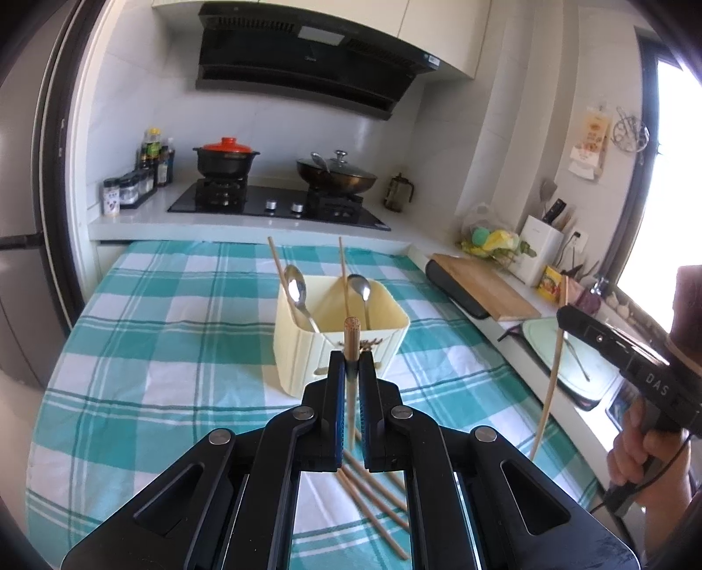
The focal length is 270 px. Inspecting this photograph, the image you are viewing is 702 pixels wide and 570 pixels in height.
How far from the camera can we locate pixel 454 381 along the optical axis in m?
0.450

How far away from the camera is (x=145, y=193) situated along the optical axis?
715 mm

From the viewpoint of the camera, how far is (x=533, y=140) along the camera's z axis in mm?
764

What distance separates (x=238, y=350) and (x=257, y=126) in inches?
41.14

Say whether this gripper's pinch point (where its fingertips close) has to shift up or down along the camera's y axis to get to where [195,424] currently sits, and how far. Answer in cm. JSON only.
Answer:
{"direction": "down", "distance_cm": 13.1}

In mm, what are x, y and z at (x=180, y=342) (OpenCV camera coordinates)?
(-269, 83, 367)

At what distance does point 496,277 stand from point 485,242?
0.185 metres

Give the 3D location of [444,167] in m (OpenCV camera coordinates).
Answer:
(0.407, -0.526, 1.023)

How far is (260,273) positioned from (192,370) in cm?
30.5

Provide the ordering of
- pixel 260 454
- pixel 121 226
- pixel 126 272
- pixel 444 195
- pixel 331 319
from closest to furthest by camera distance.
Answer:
pixel 260 454
pixel 331 319
pixel 126 272
pixel 121 226
pixel 444 195

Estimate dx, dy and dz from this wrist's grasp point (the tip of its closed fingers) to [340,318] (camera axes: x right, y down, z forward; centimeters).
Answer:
(-1.3, 0.8, 27.8)

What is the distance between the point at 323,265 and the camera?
28.18 inches

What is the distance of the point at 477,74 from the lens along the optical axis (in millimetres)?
760

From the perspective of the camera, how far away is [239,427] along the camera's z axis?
286 millimetres

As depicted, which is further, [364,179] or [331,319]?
[364,179]

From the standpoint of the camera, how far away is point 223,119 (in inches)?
36.15

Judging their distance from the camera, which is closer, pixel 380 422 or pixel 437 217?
pixel 380 422

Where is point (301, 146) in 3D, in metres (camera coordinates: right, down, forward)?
(-0.218, -0.666, 1.115)

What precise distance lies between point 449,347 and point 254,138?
112.9 centimetres

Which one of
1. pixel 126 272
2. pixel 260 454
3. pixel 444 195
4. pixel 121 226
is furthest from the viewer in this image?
pixel 444 195

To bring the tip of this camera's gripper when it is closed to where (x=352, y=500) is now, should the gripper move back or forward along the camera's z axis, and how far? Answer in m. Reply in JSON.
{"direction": "forward", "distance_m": 0.108}

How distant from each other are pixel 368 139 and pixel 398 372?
1155 millimetres

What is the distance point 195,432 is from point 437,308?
0.593 meters

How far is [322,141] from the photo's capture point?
113.3 centimetres

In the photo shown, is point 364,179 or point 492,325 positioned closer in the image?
point 492,325

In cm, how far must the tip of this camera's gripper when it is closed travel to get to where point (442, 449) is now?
7.3

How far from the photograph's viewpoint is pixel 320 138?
3.674ft
